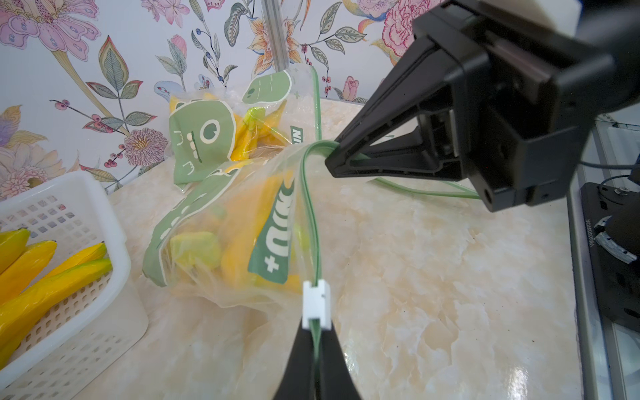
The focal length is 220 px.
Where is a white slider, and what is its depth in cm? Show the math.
Pixel: (315, 305)
Opposite edges: (302, 305), (330, 305)
Apparent span = 330 - 302 = 28 px
Physical span ≈ 1.1 cm
Depth = focal length * physical span / apparent span = 220 * 1.1 / 28 = 8.6 cm
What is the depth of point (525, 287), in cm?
24.5
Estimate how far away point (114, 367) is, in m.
0.240
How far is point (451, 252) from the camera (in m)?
0.283
